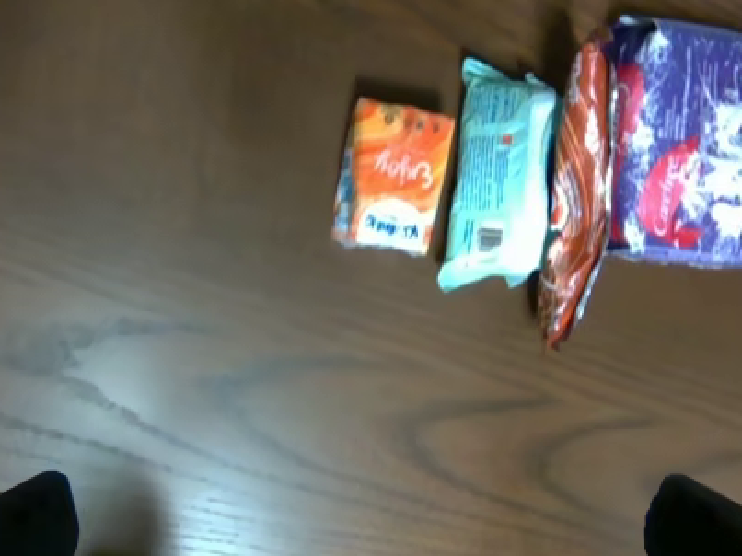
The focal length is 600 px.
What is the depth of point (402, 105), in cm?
33.9
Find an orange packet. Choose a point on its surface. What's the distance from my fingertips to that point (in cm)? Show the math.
Where the fingertips would meet: at (354, 507), depth: about 9.5 cm
Orange packet: at (398, 137), depth: about 30.8 cm
Ahead = object depth - fingertip depth = 30.8 - 9.5 = 21.3 cm
Right of the fingertips: about 2.0 cm
Down from the fingertips: about -11.6 cm
Straight-line distance = sqrt(ahead^2 + right^2 + down^2) = sqrt(21.3^2 + 2.0^2 + (-11.6)^2) = 24.3 cm
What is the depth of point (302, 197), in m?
0.335
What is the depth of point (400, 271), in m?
0.353
